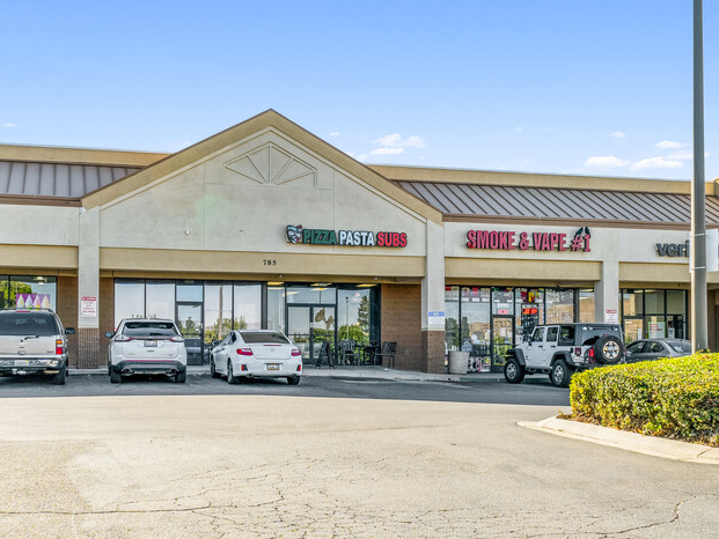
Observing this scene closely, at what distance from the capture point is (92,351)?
2636 cm

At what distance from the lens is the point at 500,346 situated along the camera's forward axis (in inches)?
1297

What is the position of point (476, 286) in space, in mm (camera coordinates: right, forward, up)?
(4169, 32590, -600)

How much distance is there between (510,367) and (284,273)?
7511mm

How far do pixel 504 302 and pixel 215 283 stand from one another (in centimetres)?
1054

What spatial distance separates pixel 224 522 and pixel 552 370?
63.0ft

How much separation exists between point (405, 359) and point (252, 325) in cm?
547

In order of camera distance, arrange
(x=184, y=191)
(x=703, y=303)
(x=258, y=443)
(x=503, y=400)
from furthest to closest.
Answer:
(x=184, y=191), (x=503, y=400), (x=703, y=303), (x=258, y=443)

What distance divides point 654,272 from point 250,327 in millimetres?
14353

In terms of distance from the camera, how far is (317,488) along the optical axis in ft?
27.0

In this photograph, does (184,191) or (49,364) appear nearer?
(49,364)

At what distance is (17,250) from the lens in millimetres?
25864

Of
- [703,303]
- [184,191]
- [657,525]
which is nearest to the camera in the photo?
[657,525]

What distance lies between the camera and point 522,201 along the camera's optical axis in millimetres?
32998

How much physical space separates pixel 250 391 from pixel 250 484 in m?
11.2

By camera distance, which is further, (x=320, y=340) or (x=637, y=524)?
(x=320, y=340)

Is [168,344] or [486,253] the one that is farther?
[486,253]

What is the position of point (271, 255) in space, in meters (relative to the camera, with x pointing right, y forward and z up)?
(-2.77, 28.15, 0.46)

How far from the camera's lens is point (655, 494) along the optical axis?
27.2ft

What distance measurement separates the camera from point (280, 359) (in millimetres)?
21501

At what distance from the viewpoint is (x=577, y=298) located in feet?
110

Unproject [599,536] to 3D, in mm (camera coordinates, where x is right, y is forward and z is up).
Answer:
(1742, 6714, -1947)

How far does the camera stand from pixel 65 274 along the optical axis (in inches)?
1094
